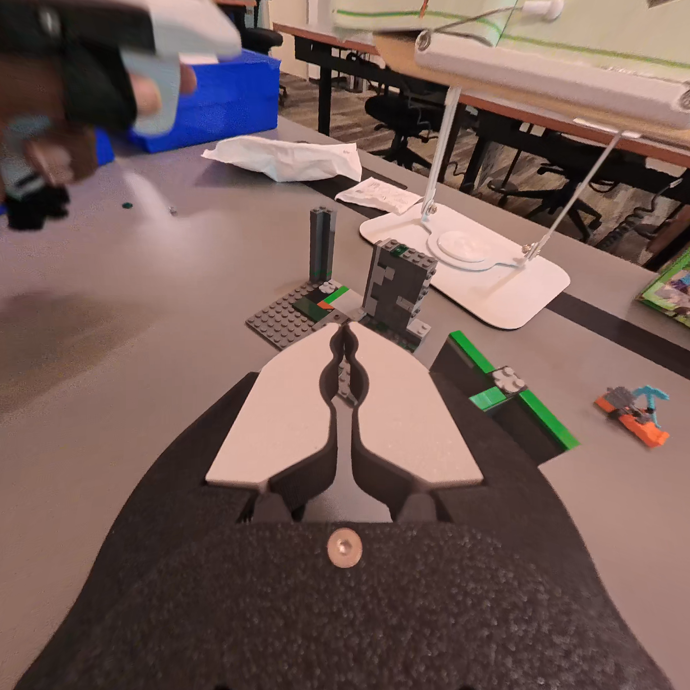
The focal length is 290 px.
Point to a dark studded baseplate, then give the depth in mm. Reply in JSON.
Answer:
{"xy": [280, 321], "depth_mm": 254}

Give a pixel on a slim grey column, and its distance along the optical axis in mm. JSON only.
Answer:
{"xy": [322, 244], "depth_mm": 264}

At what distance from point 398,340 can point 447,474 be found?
19.1 centimetres

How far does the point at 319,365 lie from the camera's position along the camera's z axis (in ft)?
0.325

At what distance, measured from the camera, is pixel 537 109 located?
1.176 m

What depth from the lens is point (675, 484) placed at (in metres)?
0.198

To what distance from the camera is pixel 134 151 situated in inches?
18.04

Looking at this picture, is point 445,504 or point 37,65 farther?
point 37,65

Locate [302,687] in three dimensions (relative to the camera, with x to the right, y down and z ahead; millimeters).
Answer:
(-5, 43, 36)

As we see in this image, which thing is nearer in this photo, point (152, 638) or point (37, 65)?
point (152, 638)

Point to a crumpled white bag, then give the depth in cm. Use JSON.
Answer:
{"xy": [284, 156], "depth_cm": 39.9}

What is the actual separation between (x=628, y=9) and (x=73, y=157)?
1.136ft

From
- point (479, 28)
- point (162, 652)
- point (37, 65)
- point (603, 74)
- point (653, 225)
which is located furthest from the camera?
point (653, 225)

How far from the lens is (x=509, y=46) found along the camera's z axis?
0.222 metres

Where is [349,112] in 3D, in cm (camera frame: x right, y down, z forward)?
(5.0, -280.0, 348.9)

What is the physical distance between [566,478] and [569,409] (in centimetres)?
6.0

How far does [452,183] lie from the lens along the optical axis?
90.64 inches

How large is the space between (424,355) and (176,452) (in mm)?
211

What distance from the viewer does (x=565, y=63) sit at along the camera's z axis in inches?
7.85

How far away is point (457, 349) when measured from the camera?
0.565 feet
